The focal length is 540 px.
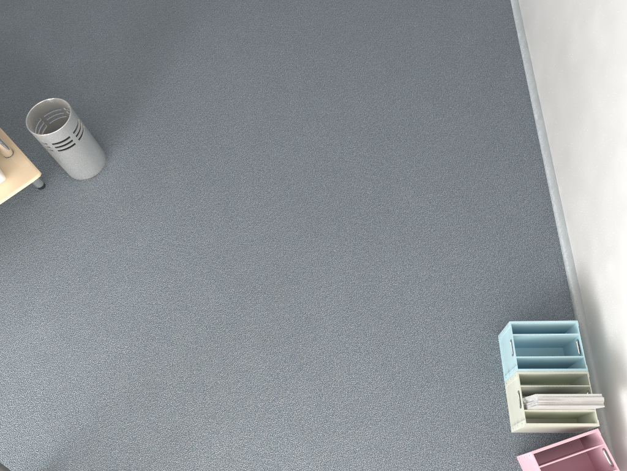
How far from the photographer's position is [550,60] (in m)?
2.50

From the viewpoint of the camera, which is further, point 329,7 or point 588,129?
point 329,7

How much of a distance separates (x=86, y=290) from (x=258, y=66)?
1461 mm

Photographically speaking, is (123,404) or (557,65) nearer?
(123,404)

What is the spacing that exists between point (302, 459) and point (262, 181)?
4.12 feet

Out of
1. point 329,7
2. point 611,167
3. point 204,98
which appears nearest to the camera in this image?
point 611,167

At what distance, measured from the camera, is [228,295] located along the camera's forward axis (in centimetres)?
237

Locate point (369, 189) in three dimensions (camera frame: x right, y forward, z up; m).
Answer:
(0.26, 2.55, 0.21)

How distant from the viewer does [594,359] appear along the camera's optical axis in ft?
6.87

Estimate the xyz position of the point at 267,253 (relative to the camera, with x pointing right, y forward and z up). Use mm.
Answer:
(-208, 2445, -81)

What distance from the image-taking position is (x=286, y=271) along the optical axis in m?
2.40

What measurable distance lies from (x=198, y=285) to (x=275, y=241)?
395 mm

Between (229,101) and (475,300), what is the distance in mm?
1598

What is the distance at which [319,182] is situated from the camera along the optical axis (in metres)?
2.59

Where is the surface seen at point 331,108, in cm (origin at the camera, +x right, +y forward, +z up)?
(9, 278, 65)

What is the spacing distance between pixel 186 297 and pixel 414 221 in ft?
3.52

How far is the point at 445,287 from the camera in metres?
2.30

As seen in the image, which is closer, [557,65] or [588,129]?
[588,129]

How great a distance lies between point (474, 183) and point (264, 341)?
1.20 meters

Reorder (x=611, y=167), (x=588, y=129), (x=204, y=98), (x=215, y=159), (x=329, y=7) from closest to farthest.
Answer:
(x=611, y=167) → (x=588, y=129) → (x=215, y=159) → (x=204, y=98) → (x=329, y=7)

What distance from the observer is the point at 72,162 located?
2580 mm

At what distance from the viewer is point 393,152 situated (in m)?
2.63

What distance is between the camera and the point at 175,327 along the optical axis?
233 centimetres
